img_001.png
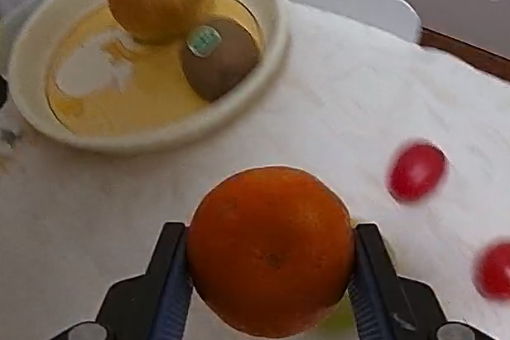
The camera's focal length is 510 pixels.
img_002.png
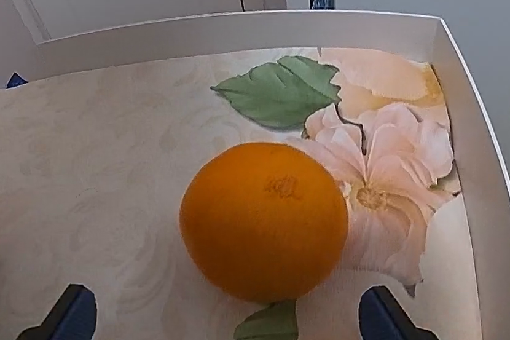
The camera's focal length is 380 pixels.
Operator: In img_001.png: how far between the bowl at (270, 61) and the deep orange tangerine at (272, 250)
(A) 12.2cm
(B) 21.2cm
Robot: B
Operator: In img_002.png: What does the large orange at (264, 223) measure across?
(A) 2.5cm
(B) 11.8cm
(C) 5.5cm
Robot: C
